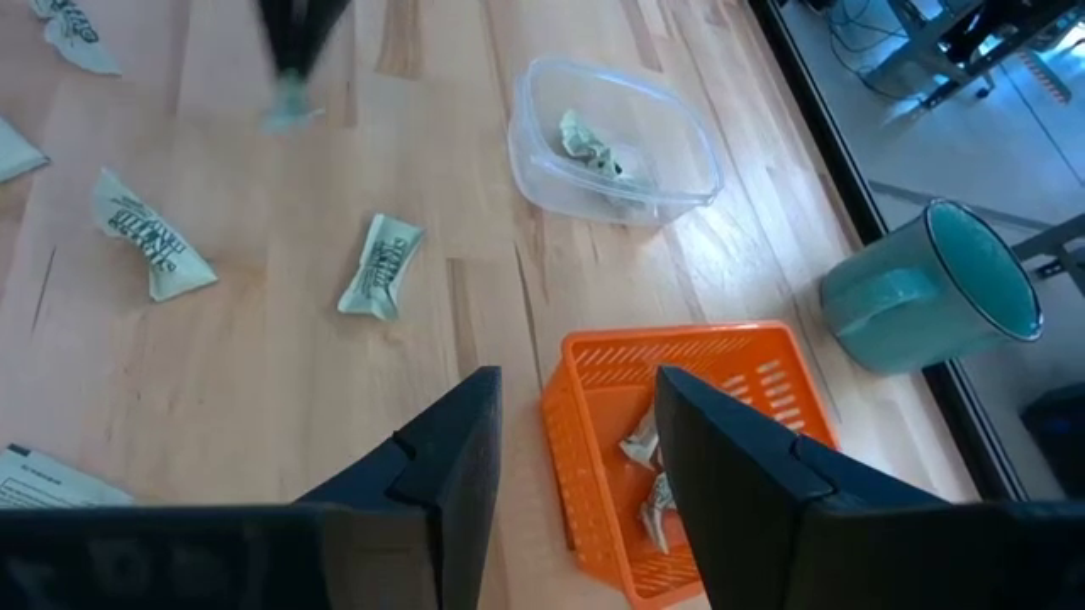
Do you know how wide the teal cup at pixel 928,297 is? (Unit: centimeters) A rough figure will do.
I'd estimate 10 cm.

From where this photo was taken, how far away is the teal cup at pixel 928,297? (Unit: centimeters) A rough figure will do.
About 36 cm from the camera.

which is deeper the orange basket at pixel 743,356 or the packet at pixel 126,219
It would be the orange basket.

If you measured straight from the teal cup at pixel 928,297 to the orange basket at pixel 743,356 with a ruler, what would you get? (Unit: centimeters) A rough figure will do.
Approximately 14 cm.

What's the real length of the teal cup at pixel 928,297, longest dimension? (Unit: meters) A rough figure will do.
0.14 m, roughly.

